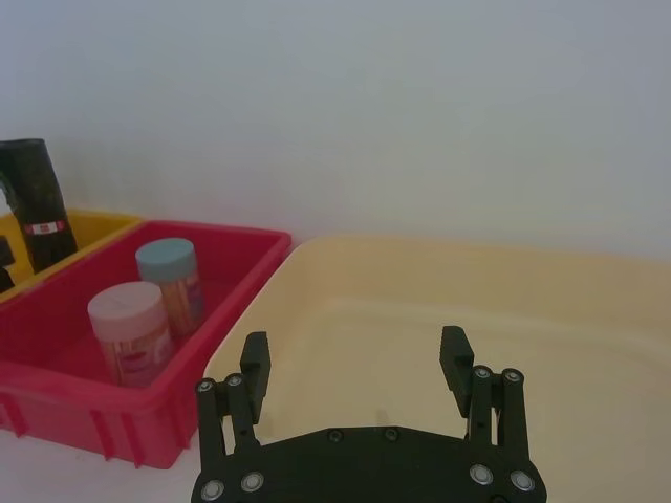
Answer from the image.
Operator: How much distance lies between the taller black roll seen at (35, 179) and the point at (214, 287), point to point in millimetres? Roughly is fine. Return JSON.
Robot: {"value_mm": 206}
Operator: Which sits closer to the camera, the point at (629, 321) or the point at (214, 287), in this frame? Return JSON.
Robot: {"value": "point at (629, 321)"}
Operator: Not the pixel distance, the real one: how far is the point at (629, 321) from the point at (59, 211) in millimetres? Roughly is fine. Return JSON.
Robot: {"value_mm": 564}
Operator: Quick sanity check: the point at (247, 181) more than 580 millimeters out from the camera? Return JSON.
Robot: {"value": false}
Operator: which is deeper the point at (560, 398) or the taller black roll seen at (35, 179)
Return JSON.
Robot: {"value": "taller black roll seen at (35, 179)"}
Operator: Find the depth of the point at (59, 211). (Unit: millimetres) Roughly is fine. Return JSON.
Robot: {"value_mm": 438}
